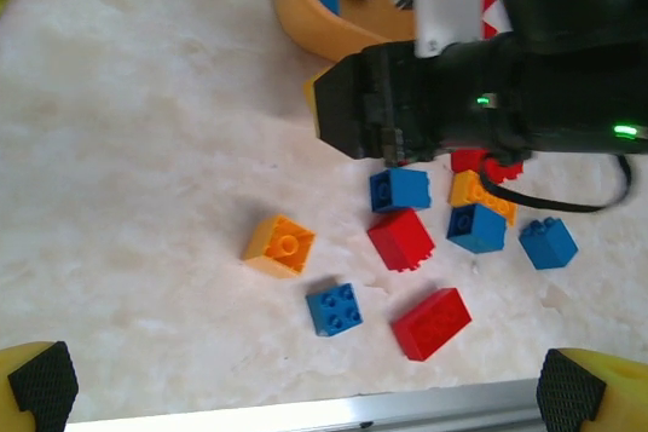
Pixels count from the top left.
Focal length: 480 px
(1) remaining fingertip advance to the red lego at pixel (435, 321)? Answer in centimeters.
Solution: 23 cm
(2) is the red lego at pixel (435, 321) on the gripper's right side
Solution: yes
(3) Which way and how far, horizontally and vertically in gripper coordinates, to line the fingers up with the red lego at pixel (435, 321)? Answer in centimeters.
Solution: right: 11 cm / down: 19 cm
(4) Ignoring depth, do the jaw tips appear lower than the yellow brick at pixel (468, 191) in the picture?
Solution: yes
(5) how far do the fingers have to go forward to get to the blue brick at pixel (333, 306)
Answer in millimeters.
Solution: 205 mm
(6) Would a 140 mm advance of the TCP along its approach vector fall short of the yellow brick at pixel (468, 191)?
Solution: yes
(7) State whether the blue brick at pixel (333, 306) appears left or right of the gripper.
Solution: right
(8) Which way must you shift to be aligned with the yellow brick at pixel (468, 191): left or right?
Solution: right
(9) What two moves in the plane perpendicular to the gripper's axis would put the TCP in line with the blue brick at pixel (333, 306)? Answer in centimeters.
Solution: right: 2 cm / down: 15 cm
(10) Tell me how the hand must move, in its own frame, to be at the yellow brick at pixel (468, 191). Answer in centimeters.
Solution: right: 15 cm / down: 11 cm / forward: 32 cm
